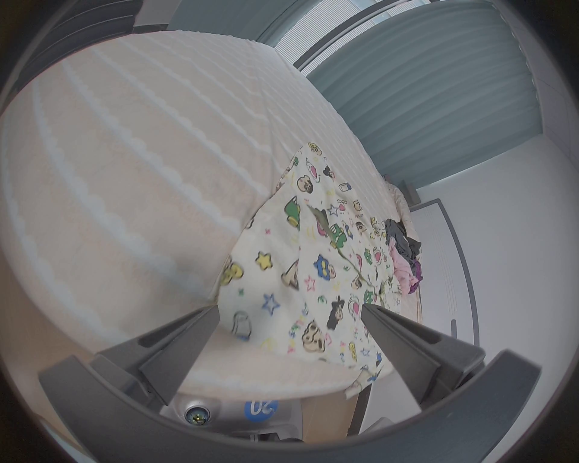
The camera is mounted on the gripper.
Along the viewing direction, how far away is the spot at pixel 416,313? 0.850 meters
Along the viewing direction, how far away is the spot at pixel 234,244? 0.165 meters
Along the viewing direction, how far away is the spot at pixel 357,362? 0.243 meters
Along the viewing direction, how far away is the spot at pixel 239,220? 0.181 meters
Along the viewing direction, how far away is the spot at pixel 357,130? 1.263 meters
Along the viewing direction, how far away is the spot at pixel 312,345? 0.187 meters
The spot at pixel 261,89 — depth? 0.328 meters
Can you estimate how far the spot at pixel 261,89 is from the spot at pixel 312,345? 0.570 meters
